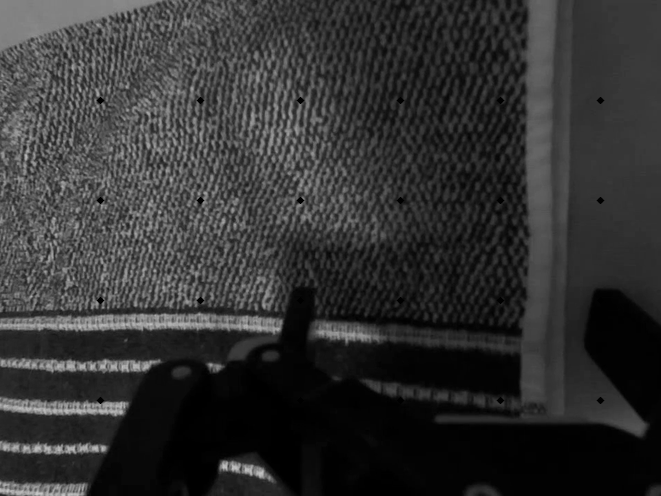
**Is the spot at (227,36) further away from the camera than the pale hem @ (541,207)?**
Yep

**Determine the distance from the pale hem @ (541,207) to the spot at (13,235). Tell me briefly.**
It comes to 237 mm.

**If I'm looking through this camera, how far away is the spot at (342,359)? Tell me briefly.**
Estimated at 181 mm.

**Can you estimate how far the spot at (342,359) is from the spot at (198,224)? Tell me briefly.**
Somewhere around 77 mm.

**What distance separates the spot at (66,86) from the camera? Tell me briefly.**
The spot at (66,86) sits about 231 mm away.

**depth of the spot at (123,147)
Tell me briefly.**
It's 212 mm away.

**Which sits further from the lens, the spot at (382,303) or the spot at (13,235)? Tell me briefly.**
The spot at (13,235) is more distant.

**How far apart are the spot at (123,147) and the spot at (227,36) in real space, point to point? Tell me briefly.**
Around 65 mm, point to point.

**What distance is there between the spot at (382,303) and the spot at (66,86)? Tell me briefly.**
It's about 172 mm.

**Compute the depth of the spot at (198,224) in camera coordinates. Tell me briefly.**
Somewhere near 201 mm.

